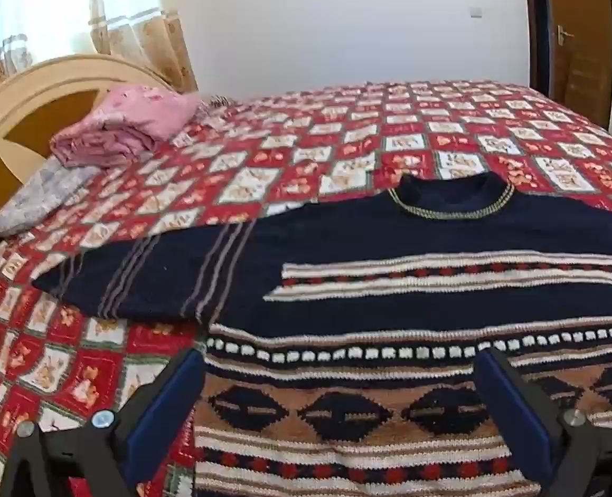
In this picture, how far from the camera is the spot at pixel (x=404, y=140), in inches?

I'd estimate 23.5 inches.

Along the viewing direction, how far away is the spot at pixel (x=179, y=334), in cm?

Roughly 29.4 centimetres from the viewpoint.

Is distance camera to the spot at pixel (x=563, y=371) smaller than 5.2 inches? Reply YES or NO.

NO

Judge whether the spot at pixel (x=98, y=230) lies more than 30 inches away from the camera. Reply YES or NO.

NO

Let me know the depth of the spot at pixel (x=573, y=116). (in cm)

66.0 centimetres.

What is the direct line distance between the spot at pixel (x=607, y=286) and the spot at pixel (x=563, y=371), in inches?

Roughly 4.5 inches.

